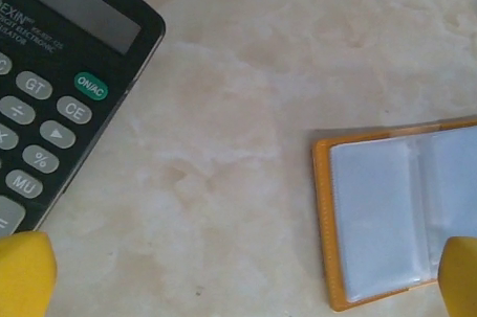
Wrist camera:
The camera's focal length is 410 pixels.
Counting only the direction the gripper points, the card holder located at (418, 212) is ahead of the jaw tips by 5.6 inches.
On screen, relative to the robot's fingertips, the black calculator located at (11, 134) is higher.
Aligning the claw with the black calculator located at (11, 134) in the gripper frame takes 4.4 inches left and 1.0 inches down.
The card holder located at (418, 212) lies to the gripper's right.
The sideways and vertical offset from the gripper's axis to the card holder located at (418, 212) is 4.4 inches right and 4.3 inches down.
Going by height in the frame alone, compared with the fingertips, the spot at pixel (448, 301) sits lower.
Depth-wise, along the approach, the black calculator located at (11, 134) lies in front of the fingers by 3.8 inches.
